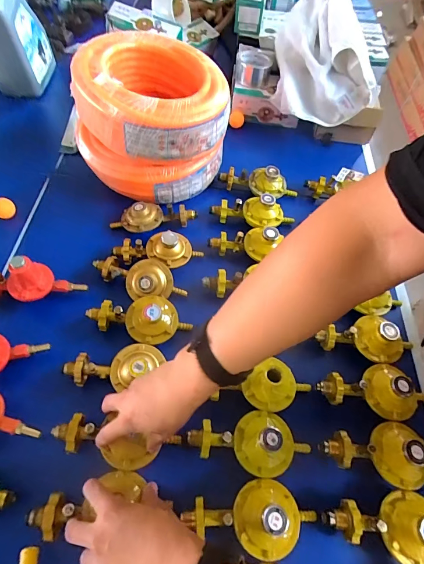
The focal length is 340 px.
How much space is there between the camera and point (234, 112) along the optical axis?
85.4cm

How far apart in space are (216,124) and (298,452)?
21.91 inches

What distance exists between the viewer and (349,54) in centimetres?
76.4

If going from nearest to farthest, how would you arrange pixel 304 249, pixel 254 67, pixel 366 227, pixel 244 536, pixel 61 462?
pixel 366 227
pixel 304 249
pixel 244 536
pixel 61 462
pixel 254 67

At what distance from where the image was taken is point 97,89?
1.817ft

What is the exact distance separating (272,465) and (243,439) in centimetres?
4.9

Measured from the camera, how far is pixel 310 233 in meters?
0.274

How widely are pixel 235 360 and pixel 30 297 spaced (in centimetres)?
39.6

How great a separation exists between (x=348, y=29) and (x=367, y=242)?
3.256ft

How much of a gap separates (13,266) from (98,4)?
3.566 ft

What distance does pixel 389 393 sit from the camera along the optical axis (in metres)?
0.500

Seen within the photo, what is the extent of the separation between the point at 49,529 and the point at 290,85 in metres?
0.891

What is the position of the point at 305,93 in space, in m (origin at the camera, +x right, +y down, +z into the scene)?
(0.211, -0.426, 0.758)

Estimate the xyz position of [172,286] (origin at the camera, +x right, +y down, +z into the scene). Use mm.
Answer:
(-70, 8, 591)

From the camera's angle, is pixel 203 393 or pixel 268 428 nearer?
pixel 203 393

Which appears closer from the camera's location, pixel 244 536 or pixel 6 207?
pixel 244 536

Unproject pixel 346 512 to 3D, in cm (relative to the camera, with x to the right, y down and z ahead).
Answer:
(17.2, 29.5, 42.9)

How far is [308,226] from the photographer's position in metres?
0.279

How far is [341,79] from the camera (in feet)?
2.574

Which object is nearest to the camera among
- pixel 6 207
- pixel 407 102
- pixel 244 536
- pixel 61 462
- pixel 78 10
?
pixel 244 536

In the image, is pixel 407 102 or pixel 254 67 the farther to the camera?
pixel 407 102

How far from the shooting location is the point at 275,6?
3.191 ft

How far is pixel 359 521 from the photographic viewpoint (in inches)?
16.30
